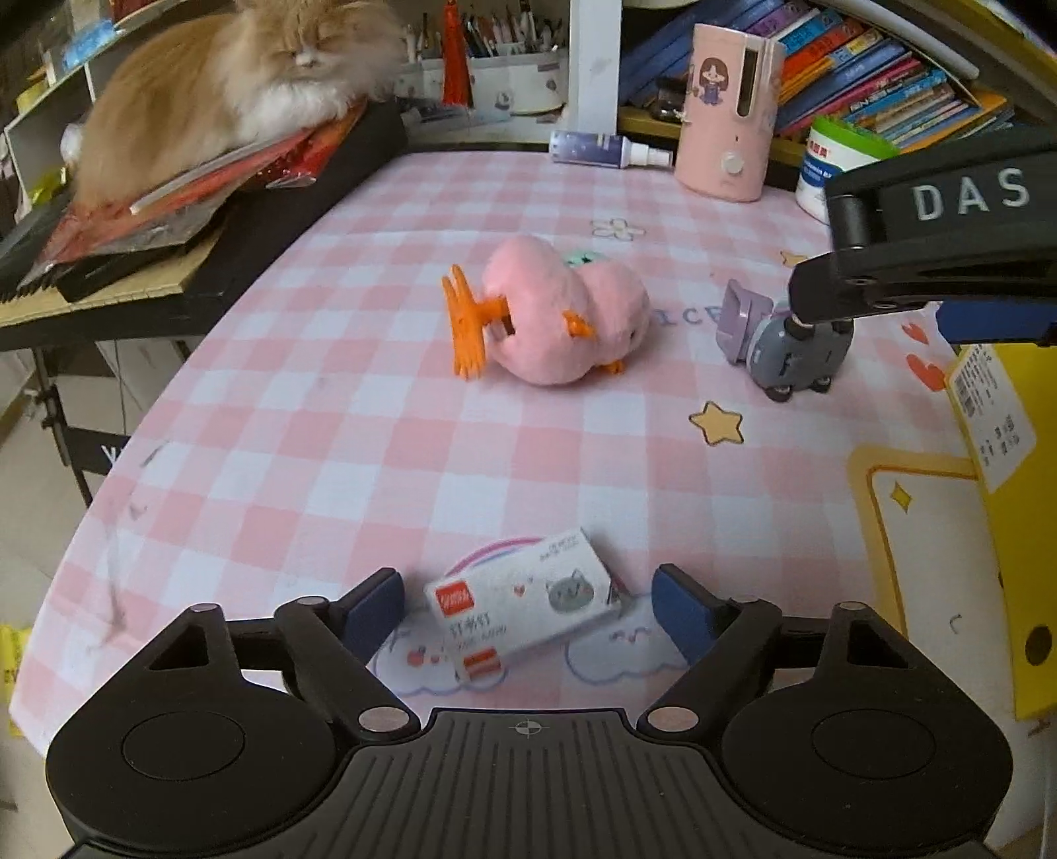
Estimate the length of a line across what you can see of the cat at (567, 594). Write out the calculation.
Real span ≈ 1.4 cm
Endpoints: (549, 603), (590, 583)
Span in pixels = sqrt((590 - 549)^2 + (603 - 583)^2) = 46 px
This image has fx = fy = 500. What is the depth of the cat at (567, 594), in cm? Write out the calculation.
Depth = focal length * real span / span in pixels = 500 * 1.4 / 46 = 15.2 cm
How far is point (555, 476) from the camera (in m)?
0.188
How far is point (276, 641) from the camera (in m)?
0.083
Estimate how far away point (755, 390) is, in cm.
21.8
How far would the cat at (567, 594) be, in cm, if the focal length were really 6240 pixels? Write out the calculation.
Depth = focal length * real span / span in pixels = 6240 * 1.4 / 46 = 189.9 cm
